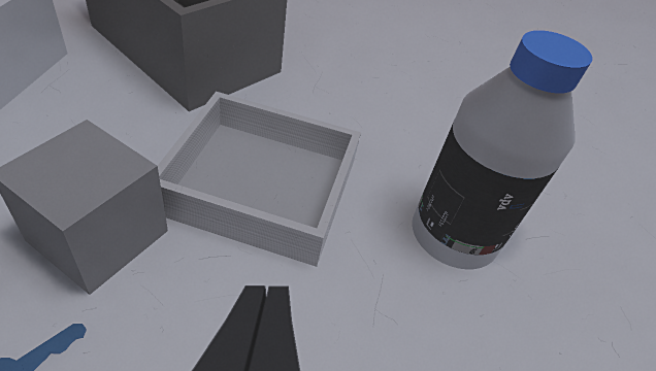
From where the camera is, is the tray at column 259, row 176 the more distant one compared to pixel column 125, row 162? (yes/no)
Yes.
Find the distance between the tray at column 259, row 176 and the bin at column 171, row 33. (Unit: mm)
112 mm.
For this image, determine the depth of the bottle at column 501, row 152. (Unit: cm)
22.1 cm.
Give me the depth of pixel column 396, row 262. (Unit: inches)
11.0 in.
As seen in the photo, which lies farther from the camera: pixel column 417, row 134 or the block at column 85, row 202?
Pixel column 417, row 134.
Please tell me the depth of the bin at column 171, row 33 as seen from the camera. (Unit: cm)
31.0 cm.
